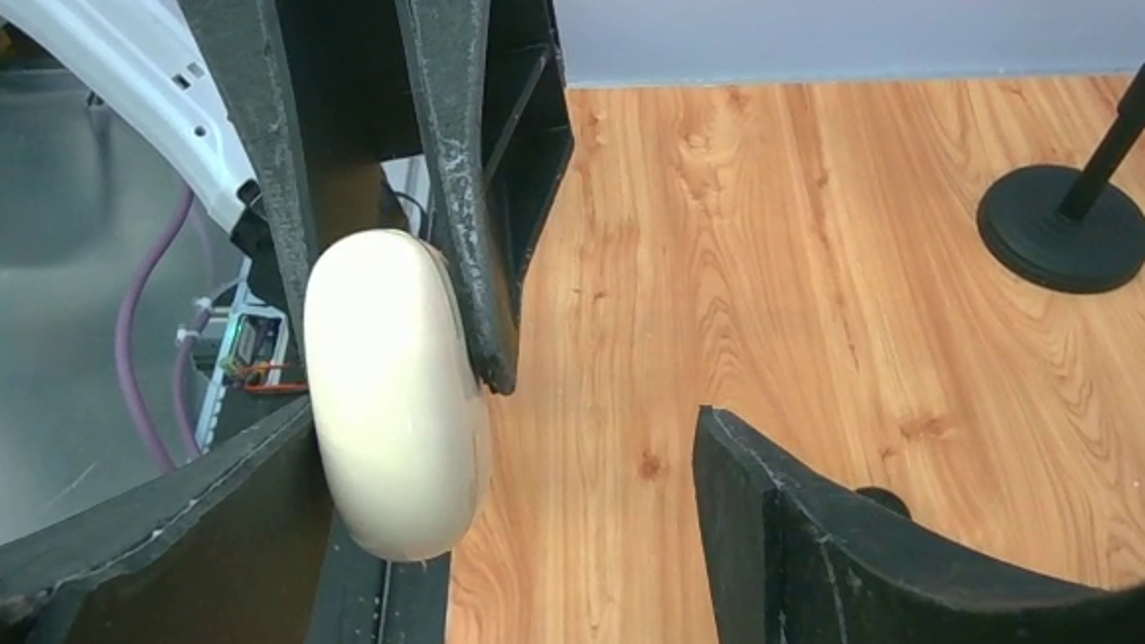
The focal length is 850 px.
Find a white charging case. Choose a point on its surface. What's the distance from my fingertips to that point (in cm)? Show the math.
Where the fingertips would meet: at (514, 424), depth ~ 14.9 cm
White charging case: at (391, 376), depth ~ 12.4 cm
Ahead = object depth - fingertip depth = 12.4 - 14.9 = -2.5 cm
Right of the fingertips ~ -1.7 cm
Down from the fingertips ~ -1.0 cm
Distance = sqrt(ahead**2 + right**2 + down**2) = sqrt((-2.5)**2 + (-1.7)**2 + (-1.0)**2) = 3.2 cm
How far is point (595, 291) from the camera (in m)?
0.585
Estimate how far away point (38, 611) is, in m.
0.063
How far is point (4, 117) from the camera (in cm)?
71.9
